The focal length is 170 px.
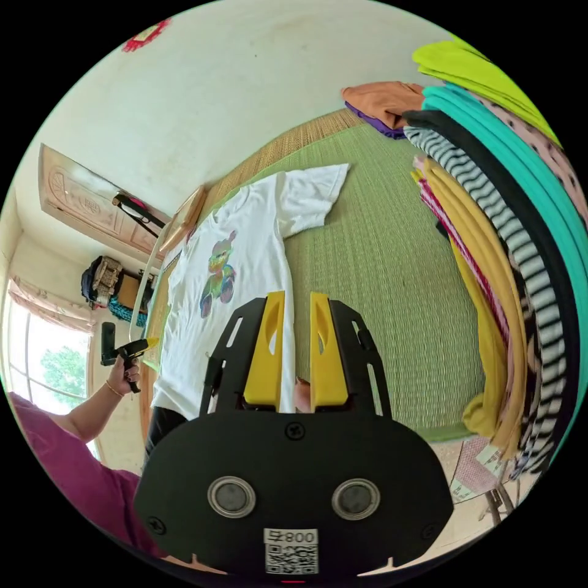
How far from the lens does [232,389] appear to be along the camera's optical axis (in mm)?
60

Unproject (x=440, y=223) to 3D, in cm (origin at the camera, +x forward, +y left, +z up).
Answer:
(16.7, -18.9, 9.7)

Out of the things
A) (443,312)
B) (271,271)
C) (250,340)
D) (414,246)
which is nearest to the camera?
(250,340)

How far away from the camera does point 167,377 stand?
42.6cm

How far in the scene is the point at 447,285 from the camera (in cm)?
16.0

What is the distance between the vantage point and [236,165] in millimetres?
687

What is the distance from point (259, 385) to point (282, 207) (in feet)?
1.289

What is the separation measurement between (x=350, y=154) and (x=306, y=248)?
27.4cm

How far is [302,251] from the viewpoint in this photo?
0.980 feet

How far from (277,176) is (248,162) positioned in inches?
14.62

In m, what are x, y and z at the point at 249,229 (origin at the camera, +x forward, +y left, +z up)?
(0.414, 0.121, 0.174)

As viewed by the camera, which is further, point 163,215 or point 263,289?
point 163,215

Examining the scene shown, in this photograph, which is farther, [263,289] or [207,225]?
[207,225]

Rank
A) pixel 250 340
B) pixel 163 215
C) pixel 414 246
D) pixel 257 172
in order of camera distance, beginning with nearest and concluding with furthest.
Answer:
pixel 250 340 < pixel 414 246 < pixel 257 172 < pixel 163 215

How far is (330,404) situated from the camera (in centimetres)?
5.9

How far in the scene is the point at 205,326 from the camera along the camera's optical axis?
1.280 feet

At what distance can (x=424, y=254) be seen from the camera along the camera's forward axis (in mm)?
186

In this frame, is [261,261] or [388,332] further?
[261,261]

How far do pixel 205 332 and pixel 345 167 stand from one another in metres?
0.496

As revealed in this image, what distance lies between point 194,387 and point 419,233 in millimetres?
533

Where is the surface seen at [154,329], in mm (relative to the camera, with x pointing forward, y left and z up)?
(641, 670, -148)

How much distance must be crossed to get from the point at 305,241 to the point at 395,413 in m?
0.291

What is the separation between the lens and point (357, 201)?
26.7 cm
